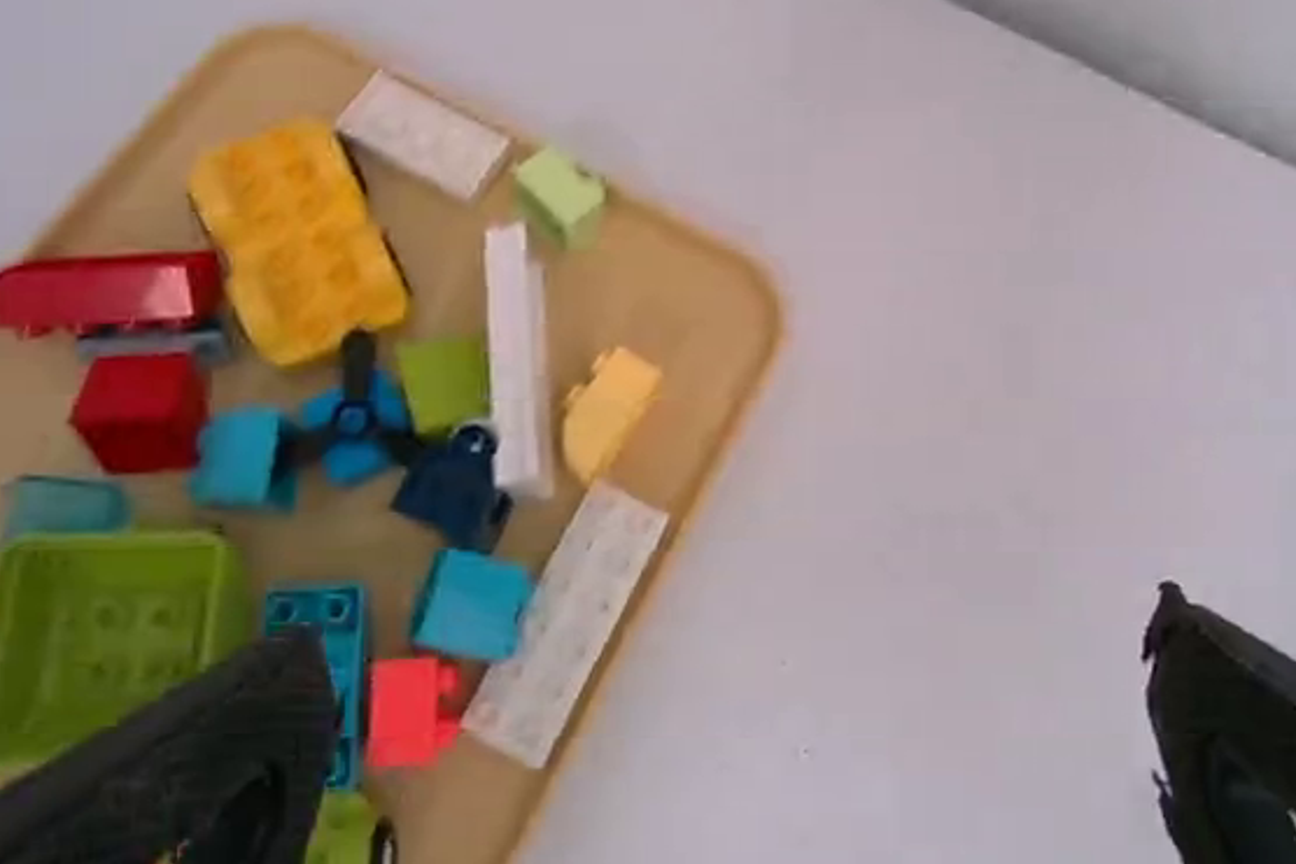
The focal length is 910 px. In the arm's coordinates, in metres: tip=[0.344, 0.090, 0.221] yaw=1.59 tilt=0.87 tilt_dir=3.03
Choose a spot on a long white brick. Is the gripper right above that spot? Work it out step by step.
Long white brick: at (572, 625)
Spot straight below the gripper: (638, 702)
Gap right in the picture: about -0.025 m
Gap up in the picture: about 0.025 m
Picture right, in the arm's axes = (cos(yaw), sin(yaw)) = (cos(1.59), sin(1.59)) = (-0.019, 1.000)
Picture up, in the arm's axes = (-sin(yaw), cos(yaw)) = (-1.000, -0.019)
Move = gap right * picture right + gap up * picture up = -0.025 * (-0.019, 1.000) + 0.025 * (-1.000, -0.019) = (-0.025, -0.025) m
Goal = tip + move = (0.344, 0.090) + (-0.025, -0.025) = (0.319, 0.065) m
Length of the move = sqrt((-0.025)^2 + (-0.025)^2) = 0.035 m
Lined up (within 0.02 m)? 0.035 >= 0.02, so no
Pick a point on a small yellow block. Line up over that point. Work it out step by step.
Small yellow block: at (607, 411)
Spot straight below the gripper: (638, 702)
Gap right in the picture: about -0.016 m
Gap up in the picture: about 0.097 m
Picture right, in the arm's axes = (cos(yaw), sin(yaw)) = (cos(1.59), sin(1.59)) = (-0.019, 1.000)
Picture up, in the arm's axes = (-sin(yaw), cos(yaw)) = (-1.000, -0.019)
Move = gap right * picture right + gap up * picture up = -0.016 * (-0.019, 1.000) + 0.097 * (-1.000, -0.019) = (-0.097, -0.018) m
Goal = tip + move = (0.344, 0.090) + (-0.097, -0.018) = (0.247, 0.072) m
Length of the move = sqrt((-0.097)^2 + (-0.018)^2) = 0.099 m
Lined up to begin with (within 0.02 m)? 0.099 >= 0.02, so no
